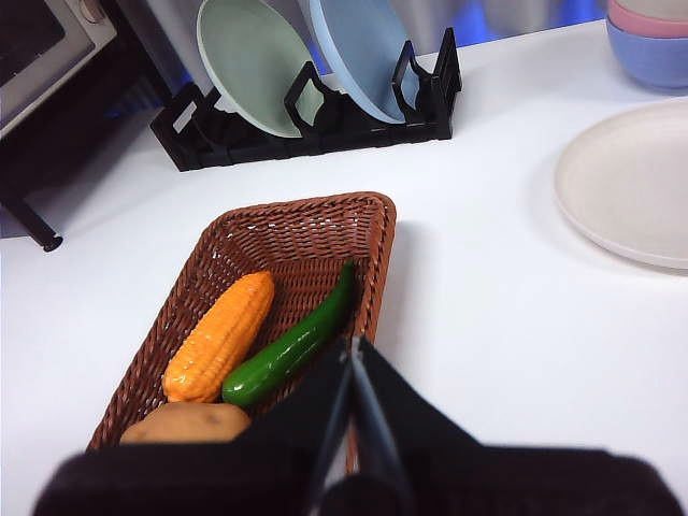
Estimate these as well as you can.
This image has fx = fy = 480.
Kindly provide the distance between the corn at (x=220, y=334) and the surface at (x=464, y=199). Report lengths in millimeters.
275 mm
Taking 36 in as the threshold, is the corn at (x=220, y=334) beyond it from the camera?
no
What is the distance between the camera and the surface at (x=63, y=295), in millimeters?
593 mm
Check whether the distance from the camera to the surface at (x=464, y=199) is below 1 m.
yes
